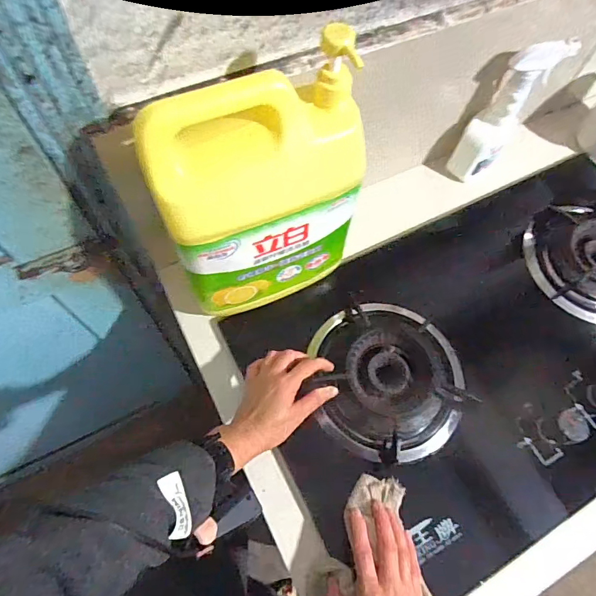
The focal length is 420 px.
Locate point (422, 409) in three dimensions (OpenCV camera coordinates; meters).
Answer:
(0.165, 0.148, 0.555)

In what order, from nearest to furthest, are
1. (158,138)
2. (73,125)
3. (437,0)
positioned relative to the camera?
1. (158,138)
2. (73,125)
3. (437,0)

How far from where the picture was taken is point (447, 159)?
831 mm

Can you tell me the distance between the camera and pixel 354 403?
0.551 metres

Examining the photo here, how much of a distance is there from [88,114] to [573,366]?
719 mm

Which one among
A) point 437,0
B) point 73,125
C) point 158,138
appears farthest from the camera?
point 437,0

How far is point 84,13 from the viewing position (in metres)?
0.356

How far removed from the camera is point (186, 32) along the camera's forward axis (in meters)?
0.411

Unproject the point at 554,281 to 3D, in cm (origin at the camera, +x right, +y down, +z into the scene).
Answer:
(42.3, -2.7, 69.0)

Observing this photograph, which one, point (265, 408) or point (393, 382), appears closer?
point (265, 408)

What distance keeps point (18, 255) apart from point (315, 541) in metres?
0.526

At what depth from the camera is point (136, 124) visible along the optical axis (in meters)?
0.362

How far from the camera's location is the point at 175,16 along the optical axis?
39.3 centimetres

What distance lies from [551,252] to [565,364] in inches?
7.70

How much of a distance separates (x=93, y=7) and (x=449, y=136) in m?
0.662

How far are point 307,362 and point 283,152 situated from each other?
10.07 inches

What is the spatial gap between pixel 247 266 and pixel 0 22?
30.0 cm

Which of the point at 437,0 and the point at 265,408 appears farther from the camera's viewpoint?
the point at 437,0

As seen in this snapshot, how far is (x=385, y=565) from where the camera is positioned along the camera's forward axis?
45.1 centimetres

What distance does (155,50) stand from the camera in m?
0.409

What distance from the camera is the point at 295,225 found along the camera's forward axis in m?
0.471

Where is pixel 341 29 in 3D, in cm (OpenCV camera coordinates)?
(4.0, -24.7, 38.5)

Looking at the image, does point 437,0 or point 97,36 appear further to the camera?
point 437,0
